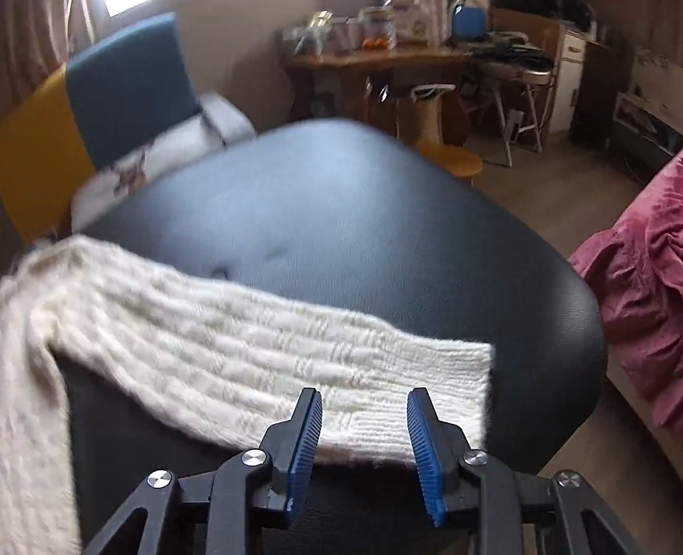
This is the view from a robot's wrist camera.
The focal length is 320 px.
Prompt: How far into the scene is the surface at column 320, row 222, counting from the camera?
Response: Approximately 30.6 centimetres.

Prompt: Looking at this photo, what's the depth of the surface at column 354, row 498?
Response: Somewhere near 14.5 centimetres.

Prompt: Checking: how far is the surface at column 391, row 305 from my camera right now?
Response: Estimated at 23.0 centimetres.

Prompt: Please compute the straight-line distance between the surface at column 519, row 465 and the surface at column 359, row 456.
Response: About 10.1 centimetres apart.

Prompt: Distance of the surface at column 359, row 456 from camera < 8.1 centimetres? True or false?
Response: false

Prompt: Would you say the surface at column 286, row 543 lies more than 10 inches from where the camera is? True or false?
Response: false

